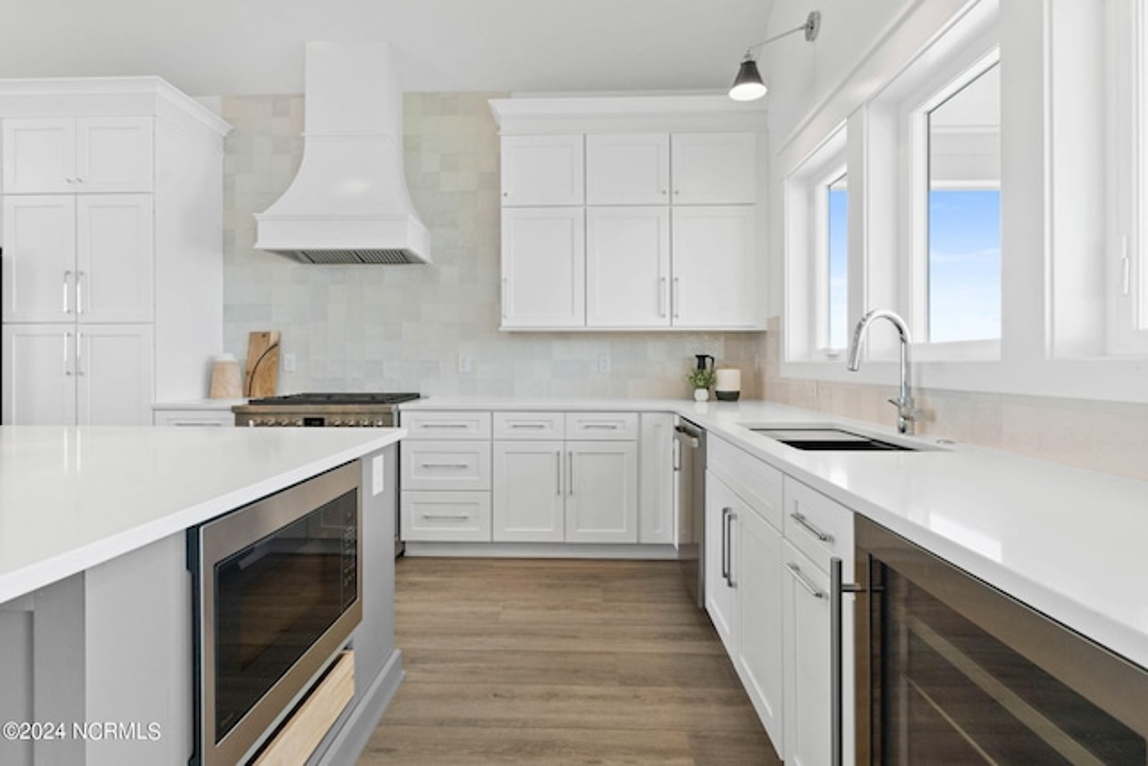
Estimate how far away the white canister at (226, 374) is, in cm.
407.4
